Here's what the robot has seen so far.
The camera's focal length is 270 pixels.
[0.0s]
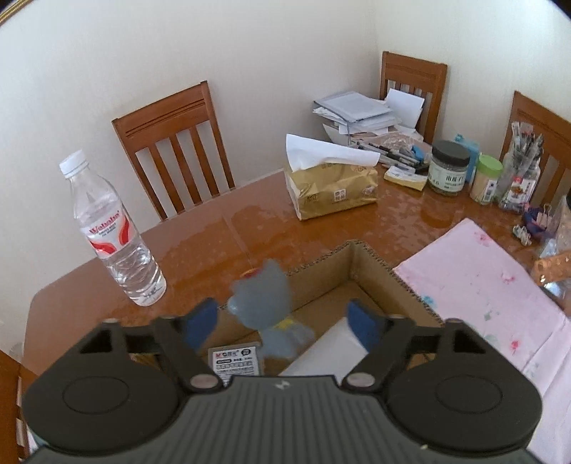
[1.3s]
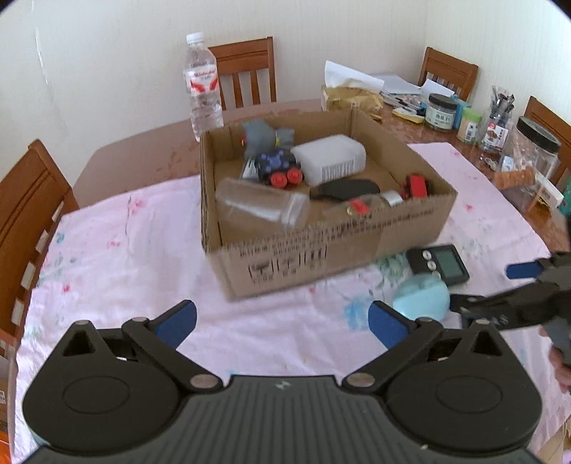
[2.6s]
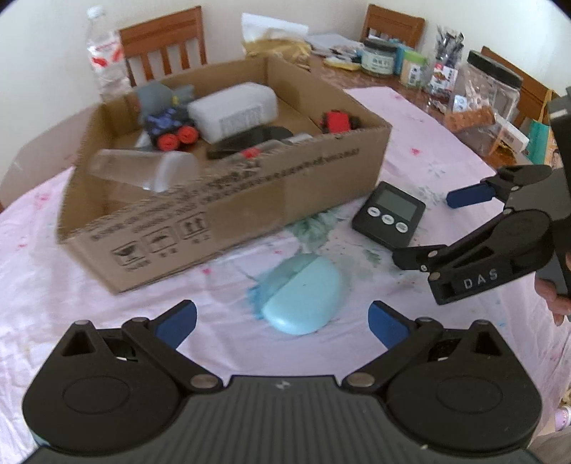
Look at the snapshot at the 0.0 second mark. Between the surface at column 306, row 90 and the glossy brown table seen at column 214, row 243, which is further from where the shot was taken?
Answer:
the surface at column 306, row 90
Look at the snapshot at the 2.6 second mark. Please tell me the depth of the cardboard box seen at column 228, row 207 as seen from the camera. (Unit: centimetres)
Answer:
approximately 16.7 cm
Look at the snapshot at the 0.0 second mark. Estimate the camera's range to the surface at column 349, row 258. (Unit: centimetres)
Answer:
approximately 27.4 cm
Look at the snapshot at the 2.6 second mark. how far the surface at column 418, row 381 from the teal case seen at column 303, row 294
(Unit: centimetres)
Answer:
approximately 11.1 cm
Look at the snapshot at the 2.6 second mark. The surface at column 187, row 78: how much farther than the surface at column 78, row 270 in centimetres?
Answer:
approximately 9.9 cm
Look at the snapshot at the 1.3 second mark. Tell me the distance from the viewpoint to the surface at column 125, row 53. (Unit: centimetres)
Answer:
approximately 81.2 cm
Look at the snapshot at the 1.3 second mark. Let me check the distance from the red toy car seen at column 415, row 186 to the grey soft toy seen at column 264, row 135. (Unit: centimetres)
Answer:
approximately 21.0 cm
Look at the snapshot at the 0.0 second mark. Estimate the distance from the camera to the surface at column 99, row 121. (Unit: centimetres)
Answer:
approximately 74.5 cm
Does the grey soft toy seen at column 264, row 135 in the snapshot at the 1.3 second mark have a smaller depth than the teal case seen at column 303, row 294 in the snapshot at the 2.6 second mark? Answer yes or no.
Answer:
no
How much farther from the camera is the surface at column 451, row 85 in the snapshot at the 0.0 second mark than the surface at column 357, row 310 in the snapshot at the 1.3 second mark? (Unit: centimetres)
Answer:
59.7 cm
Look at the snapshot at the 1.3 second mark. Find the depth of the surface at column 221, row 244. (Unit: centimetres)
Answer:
approximately 27.2 cm
